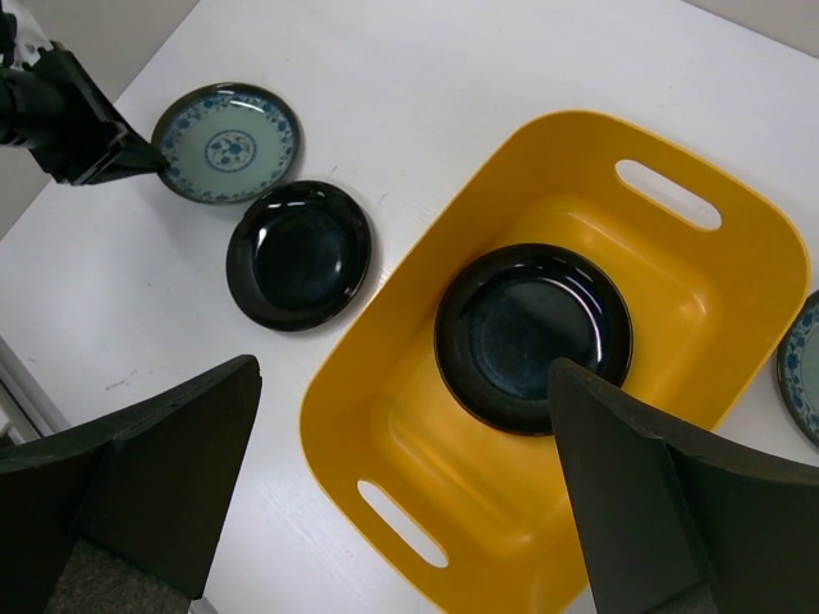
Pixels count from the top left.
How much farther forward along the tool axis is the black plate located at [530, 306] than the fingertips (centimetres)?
17.3 centimetres.

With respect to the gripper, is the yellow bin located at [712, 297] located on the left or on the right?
Right.

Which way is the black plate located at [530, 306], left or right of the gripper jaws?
Right.

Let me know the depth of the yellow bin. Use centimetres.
38.7 centimetres.

